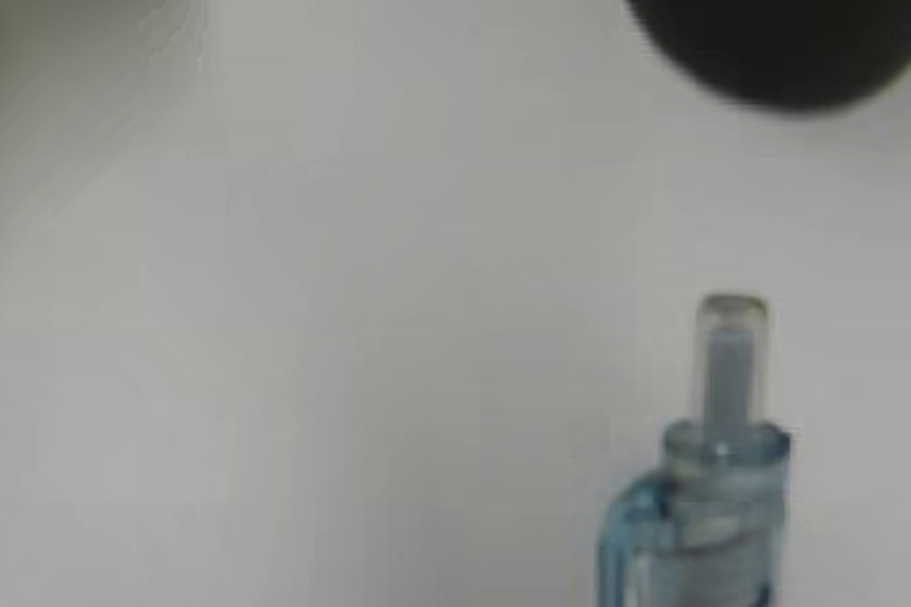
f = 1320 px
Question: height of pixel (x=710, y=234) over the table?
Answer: 0.000 metres

